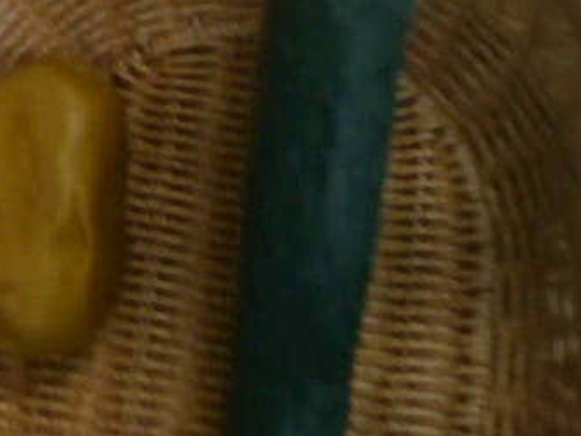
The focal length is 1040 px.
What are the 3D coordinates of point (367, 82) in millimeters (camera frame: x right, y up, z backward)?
(20, 35, -270)

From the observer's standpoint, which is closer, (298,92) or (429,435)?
(298,92)

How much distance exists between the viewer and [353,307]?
0.902 feet

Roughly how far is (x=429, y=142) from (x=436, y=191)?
0.016 meters

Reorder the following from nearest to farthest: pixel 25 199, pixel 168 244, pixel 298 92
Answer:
pixel 298 92 → pixel 25 199 → pixel 168 244

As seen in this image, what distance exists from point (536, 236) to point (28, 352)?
157 millimetres

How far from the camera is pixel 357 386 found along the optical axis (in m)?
0.322

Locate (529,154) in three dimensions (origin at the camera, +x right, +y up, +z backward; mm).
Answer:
(73, 19, -318)

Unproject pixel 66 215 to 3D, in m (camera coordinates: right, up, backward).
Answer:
(-0.065, 0.001, -0.308)

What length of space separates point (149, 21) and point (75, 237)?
97 millimetres

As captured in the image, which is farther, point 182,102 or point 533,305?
point 182,102

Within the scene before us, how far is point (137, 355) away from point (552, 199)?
141mm

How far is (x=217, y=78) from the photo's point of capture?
0.363 metres

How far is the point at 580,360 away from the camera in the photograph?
285 mm

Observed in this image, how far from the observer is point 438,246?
32.8 cm

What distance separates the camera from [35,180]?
310mm

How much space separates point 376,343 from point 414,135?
0.069 m

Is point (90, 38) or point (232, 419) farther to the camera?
point (90, 38)

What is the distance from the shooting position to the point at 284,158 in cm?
27.1

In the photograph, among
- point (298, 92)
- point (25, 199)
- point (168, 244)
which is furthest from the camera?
point (168, 244)

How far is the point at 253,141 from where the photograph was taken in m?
0.283

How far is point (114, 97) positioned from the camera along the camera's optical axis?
330mm
